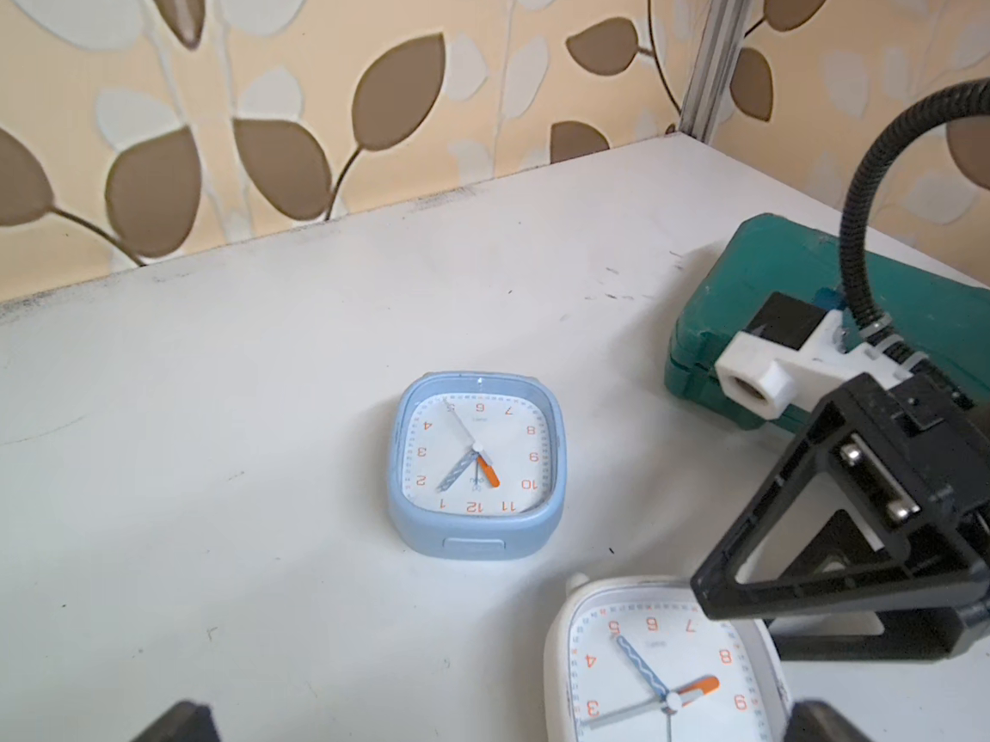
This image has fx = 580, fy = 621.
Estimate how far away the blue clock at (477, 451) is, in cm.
29.6
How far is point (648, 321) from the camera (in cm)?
44.5
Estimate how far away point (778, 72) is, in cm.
68.3
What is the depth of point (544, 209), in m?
0.559
